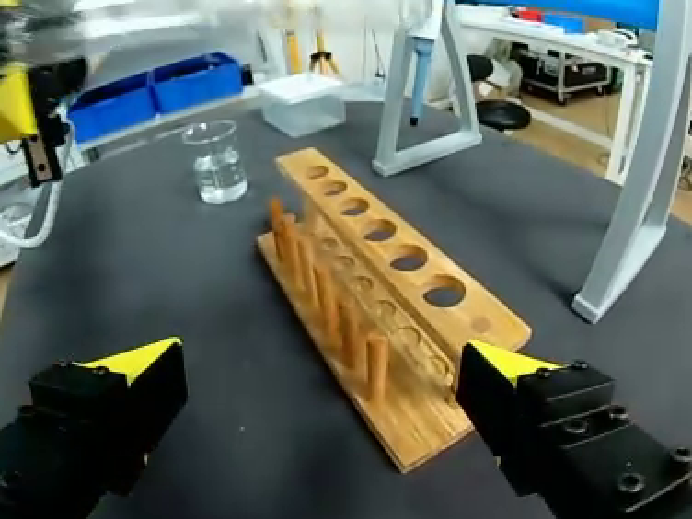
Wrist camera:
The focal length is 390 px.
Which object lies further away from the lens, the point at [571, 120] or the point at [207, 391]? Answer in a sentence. Out of the point at [571, 120] and the point at [207, 391], the one further from the camera is the point at [571, 120].
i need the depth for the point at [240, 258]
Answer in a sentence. The depth of the point at [240, 258] is 35.5 cm.
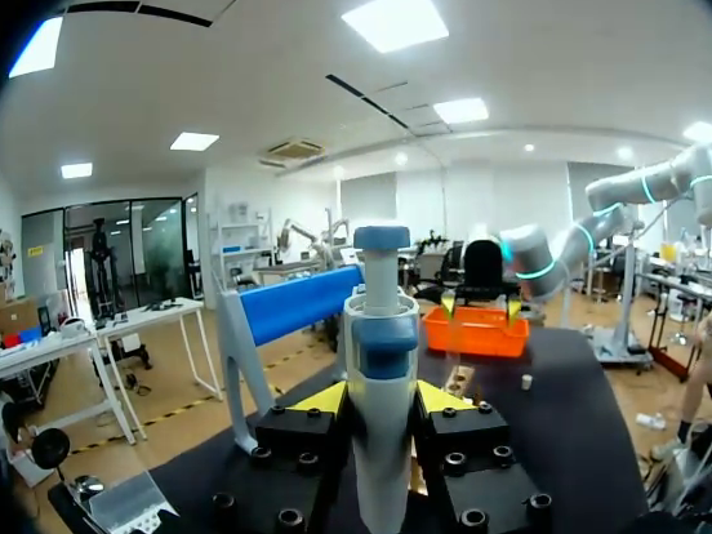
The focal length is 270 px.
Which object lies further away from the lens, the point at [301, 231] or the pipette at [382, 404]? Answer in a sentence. Out of the point at [301, 231] and the pipette at [382, 404], the one further from the camera is the point at [301, 231].
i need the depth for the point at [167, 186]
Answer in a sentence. The depth of the point at [167, 186] is 463.1 cm.
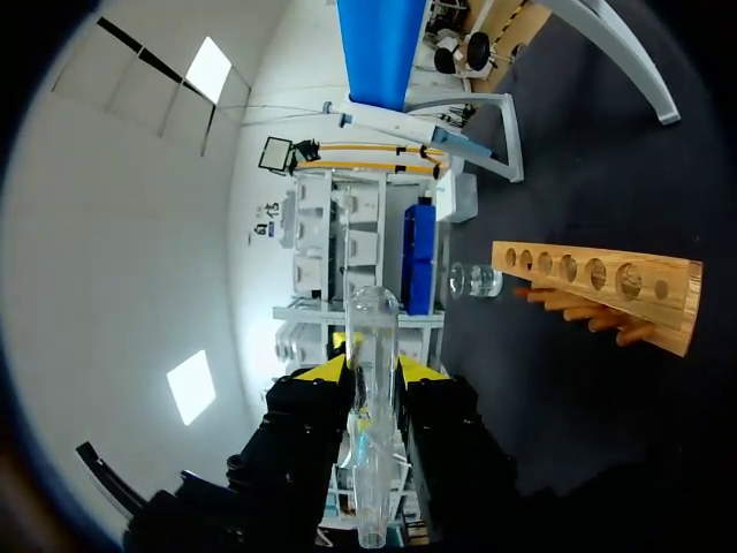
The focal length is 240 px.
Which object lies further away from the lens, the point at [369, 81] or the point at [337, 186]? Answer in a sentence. Out of the point at [369, 81] and the point at [337, 186], the one further from the camera is the point at [337, 186].
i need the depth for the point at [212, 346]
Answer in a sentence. The depth of the point at [212, 346] is 208.2 cm.
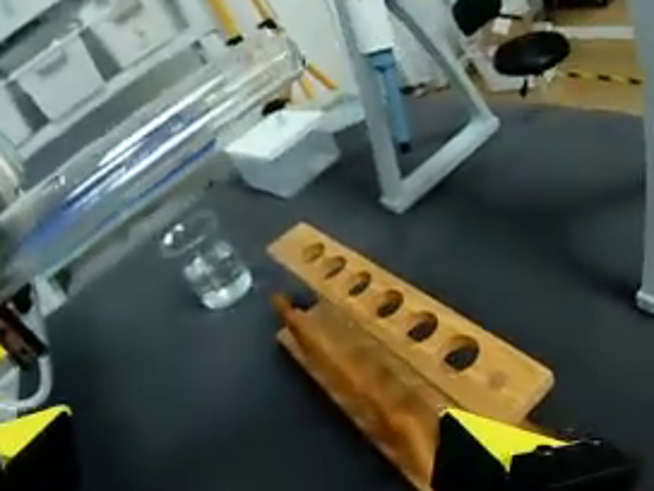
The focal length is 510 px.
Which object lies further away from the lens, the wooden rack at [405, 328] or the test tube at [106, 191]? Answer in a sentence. Out of the wooden rack at [405, 328] and the test tube at [106, 191], the one further from the camera is the wooden rack.
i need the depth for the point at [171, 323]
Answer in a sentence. The depth of the point at [171, 323] is 53.0 cm.
